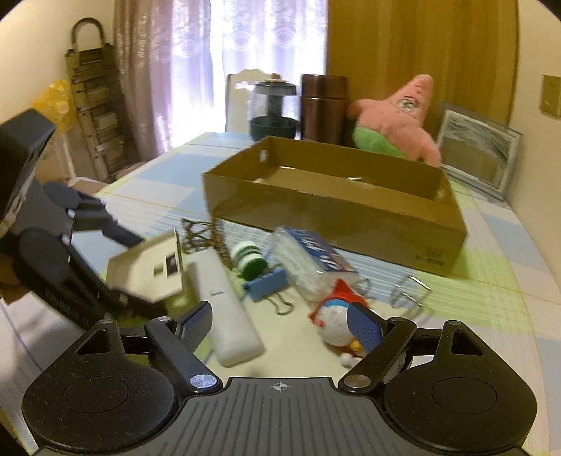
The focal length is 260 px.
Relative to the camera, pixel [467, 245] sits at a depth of 321 mm.
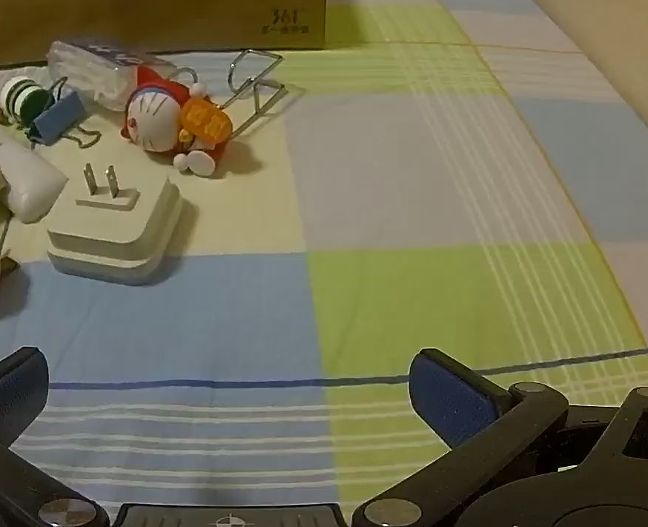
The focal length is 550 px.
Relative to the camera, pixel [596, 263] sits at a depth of 297 mm.
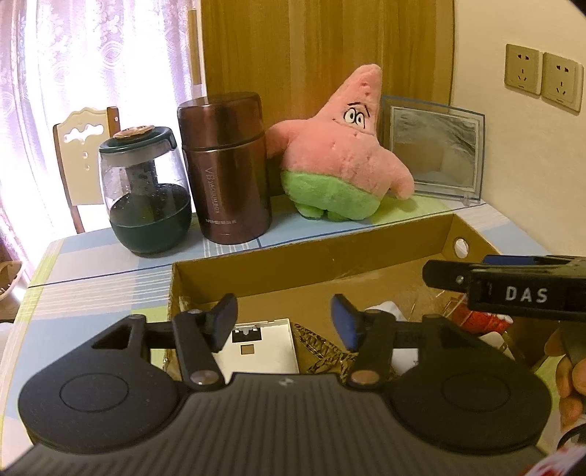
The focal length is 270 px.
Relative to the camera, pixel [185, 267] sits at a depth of 252 mm.
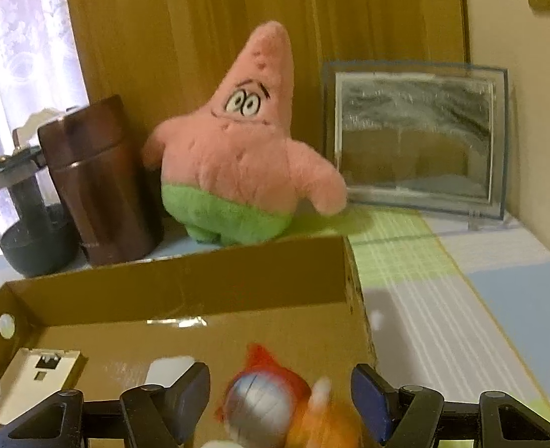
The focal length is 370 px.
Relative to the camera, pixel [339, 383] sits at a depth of 234 mm.
